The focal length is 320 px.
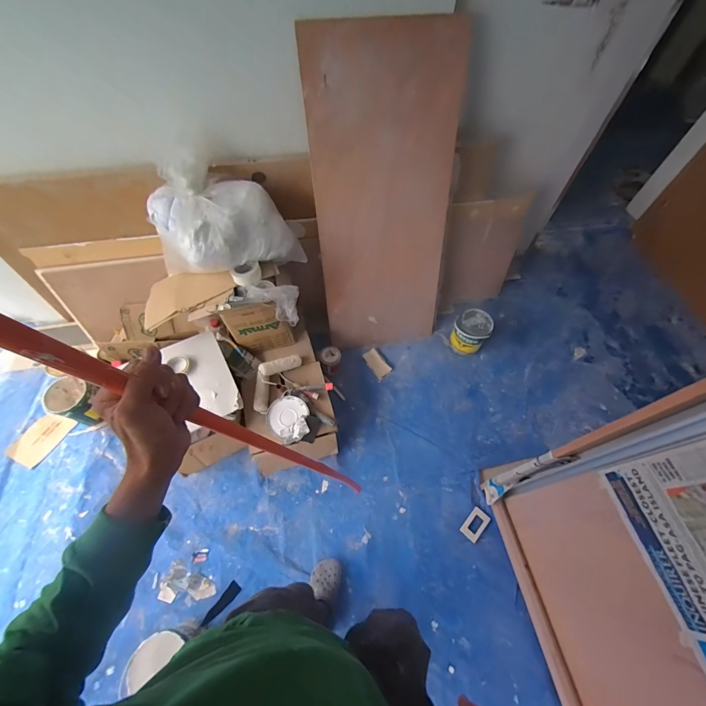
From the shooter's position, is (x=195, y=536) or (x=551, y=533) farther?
(x=195, y=536)

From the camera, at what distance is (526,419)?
1550 millimetres

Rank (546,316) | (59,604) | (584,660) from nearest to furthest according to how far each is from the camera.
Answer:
(59,604)
(584,660)
(546,316)

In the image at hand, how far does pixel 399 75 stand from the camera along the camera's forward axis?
1122 mm

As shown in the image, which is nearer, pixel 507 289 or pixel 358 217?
pixel 358 217

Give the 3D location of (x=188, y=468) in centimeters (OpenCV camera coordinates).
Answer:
(-64.9, 45.6, 127.5)

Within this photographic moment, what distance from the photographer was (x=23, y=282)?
1679 millimetres

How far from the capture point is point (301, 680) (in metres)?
0.320

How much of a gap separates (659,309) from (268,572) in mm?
2494

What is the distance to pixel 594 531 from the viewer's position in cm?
102.6

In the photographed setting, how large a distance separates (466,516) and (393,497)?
30.6cm

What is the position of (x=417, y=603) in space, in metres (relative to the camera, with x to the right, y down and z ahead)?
(0.235, 0.919, 1.189)

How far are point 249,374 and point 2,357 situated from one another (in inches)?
51.41

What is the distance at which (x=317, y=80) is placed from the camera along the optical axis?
3.505ft

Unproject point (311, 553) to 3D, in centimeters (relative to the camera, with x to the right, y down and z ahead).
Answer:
(-16.4, 79.4, 128.4)

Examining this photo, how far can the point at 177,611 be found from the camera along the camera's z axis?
3.858ft

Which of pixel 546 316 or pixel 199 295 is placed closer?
pixel 199 295

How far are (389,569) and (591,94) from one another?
2077 millimetres

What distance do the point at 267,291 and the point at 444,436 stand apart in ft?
3.356

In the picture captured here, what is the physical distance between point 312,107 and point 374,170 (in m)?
0.319

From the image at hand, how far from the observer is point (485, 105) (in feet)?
4.329

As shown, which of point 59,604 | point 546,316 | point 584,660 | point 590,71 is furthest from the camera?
point 546,316

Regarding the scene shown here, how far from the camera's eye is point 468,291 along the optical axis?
182.9cm
